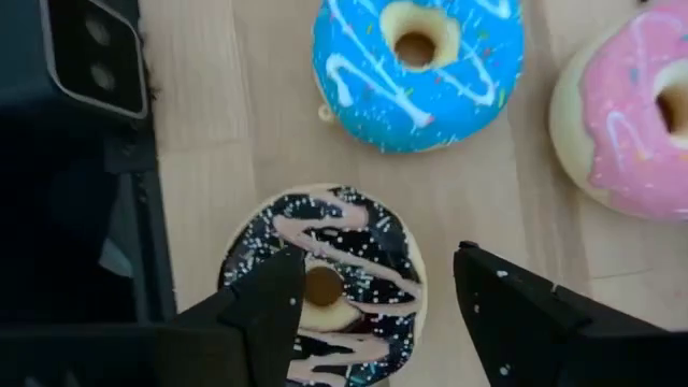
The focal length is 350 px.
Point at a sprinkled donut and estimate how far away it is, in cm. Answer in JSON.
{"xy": [619, 102], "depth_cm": 12.4}
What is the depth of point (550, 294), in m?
0.07
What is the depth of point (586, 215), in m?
0.15
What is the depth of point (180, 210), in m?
0.16
